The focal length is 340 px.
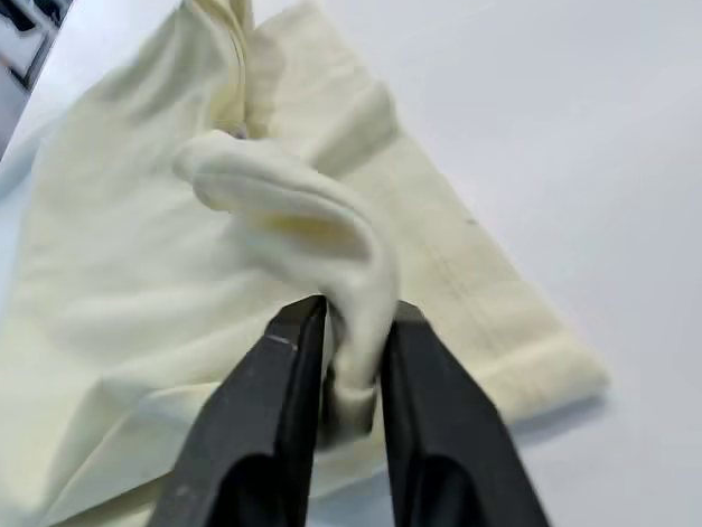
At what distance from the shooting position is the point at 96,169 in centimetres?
25.3

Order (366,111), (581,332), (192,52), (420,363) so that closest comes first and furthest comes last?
(420,363)
(581,332)
(366,111)
(192,52)

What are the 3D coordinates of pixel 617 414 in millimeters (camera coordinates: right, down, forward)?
(76, 43, 95)

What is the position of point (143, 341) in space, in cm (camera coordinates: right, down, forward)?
(-9.4, 3.6, 15.3)

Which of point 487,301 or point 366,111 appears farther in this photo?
point 366,111

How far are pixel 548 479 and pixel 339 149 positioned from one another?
15.3cm

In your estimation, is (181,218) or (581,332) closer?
(581,332)

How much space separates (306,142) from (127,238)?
12.1 cm

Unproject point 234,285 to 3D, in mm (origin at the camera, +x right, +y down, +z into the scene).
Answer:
(-49, 10, 143)

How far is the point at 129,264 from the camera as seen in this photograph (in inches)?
7.44

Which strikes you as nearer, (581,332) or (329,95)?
(581,332)

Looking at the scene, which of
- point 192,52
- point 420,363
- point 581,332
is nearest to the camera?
point 420,363

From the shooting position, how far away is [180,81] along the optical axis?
25.8 cm

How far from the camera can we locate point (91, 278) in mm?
195

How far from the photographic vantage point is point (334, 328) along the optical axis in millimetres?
83

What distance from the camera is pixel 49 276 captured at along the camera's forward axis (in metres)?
0.21

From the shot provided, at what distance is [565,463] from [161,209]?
8.85 inches

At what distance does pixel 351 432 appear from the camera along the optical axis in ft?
0.24

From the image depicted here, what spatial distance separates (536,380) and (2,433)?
0.23 m

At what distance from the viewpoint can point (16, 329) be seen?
0.639 ft

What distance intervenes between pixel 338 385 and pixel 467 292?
65 millimetres

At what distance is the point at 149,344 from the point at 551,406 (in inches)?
6.26

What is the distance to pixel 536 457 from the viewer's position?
9.5 centimetres
